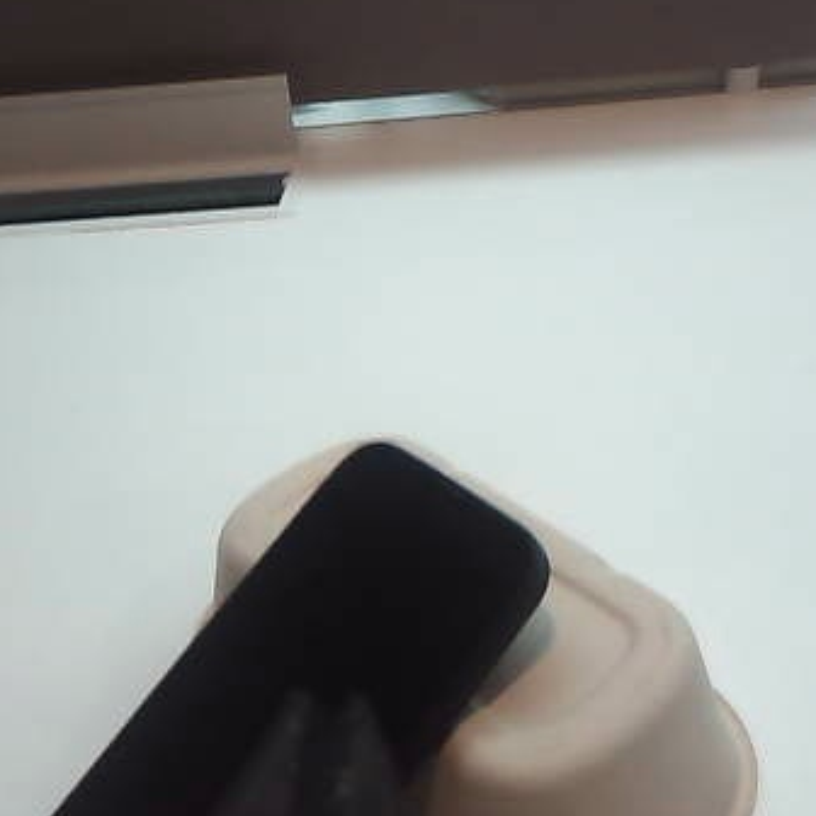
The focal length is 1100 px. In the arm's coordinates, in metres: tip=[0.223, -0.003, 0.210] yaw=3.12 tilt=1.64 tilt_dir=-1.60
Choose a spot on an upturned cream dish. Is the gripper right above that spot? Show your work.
Upturned cream dish: pixel (603, 707)
Going straight down, the gripper lands: below the image
Error right in the image ≈ 0.037 m
Error up in the image ≈ 0.135 m
Image right, in the arm's axes = (cos(yaw), sin(yaw)) = (cos(3.12), sin(3.12)) = (-1.000, 0.022)
Image up, in the arm's axes = (-sin(yaw), cos(yaw)) = (-0.022, -1.000)
Move = error right · image right + error up · image up = 0.037 · (-1.000, 0.022) + 0.135 · (-0.022, -1.000) = (-0.040, -0.134) m
Goal = tip + move = (0.223, -0.003) + (-0.040, -0.134) = (0.183, -0.137) m
Length of the move = √((-0.040)² + (-0.134)²) = 0.140 m
Lined up (within 0.02 m)? 0.140 ≥ 0.02, so no
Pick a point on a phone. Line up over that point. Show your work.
Phone: pixel (350, 644)
Going straight down, the gripper lands: below the image
Error right in the image ≈ -0.027 m
Error up in the image ≈ 0.150 m
Image right, in the arm's axes = (cos(yaw), sin(yaw)) = (cos(3.12), sin(3.12)) = (-1.000, 0.022)
Image up, in the arm's axes = (-sin(yaw), cos(yaw)) = (-0.022, -1.000)
Move = error right · image right + error up · image up = -0.027 · (-1.000, 0.022) + 0.150 · (-0.022, -1.000) = (0.024, -0.151) m
Goal = tip + move = (0.223, -0.003) + (0.024, -0.151) = (0.247, -0.154) m
Length of the move = √(0.024² + (-0.151)²) = 0.153 m
Already lined up (within 0.02 m)? 0.153 ≥ 0.02, so no
